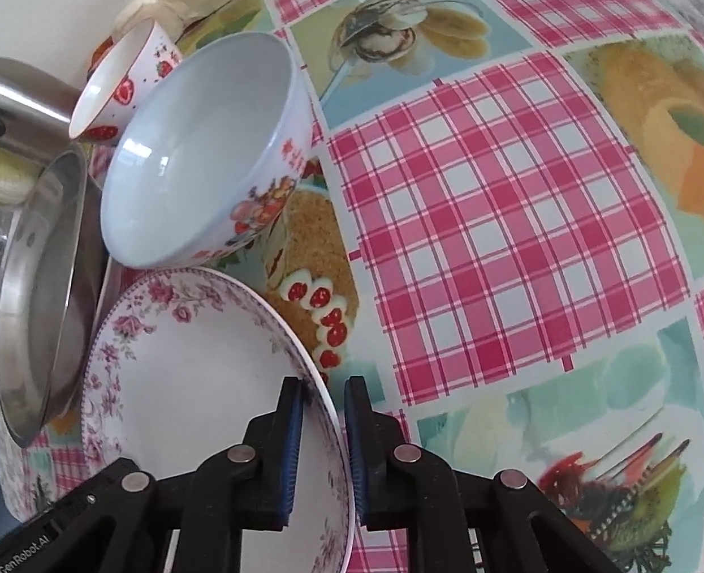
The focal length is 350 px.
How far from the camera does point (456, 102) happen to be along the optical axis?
133 millimetres

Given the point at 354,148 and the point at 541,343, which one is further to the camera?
the point at 354,148

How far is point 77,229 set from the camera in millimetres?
134

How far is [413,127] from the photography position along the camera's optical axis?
139 mm

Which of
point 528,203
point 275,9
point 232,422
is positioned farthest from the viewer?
point 275,9

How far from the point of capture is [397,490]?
0.068 m

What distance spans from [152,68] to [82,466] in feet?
1.021

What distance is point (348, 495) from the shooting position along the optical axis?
3.70 inches

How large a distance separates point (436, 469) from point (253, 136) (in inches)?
5.72

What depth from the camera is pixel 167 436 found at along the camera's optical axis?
0.502 feet

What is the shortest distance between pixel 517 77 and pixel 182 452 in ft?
0.798

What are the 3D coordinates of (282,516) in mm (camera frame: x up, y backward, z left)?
(-49, -62, 14)

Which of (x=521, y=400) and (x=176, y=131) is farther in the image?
(x=176, y=131)

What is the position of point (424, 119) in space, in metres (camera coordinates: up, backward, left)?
(0.073, -0.138, -0.033)

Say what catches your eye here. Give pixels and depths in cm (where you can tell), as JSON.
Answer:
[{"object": "large white bowl", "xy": [206, 152], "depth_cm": 15.3}, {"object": "tablecloth", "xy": [511, 236], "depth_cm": 11.6}, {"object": "floral plate", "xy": [200, 378], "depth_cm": 14.6}, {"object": "small strawberry bowl", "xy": [126, 84], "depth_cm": 16.0}, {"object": "steel flask", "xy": [8, 101]}]

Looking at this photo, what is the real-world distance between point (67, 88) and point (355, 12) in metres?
0.426

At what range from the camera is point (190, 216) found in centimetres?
15.0

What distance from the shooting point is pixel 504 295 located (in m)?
0.113
